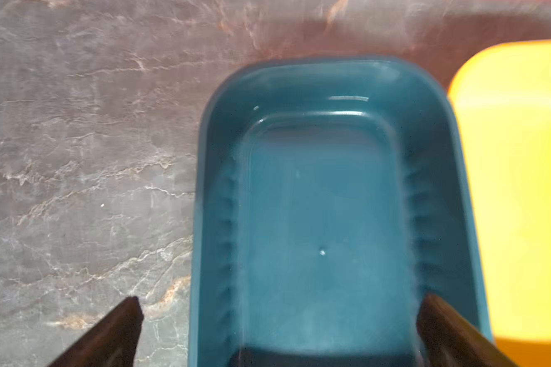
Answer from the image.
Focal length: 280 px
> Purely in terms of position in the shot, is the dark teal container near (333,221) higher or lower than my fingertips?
In the shot, the dark teal container near (333,221) appears higher than the fingertips.
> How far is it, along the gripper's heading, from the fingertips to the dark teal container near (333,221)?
The dark teal container is 12 centimeters ahead.
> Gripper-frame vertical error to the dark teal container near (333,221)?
It's 6 centimeters down.
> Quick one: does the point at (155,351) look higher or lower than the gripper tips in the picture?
In the picture, the point at (155,351) appears lower than the gripper tips.
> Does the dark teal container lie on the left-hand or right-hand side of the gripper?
Easy: right.
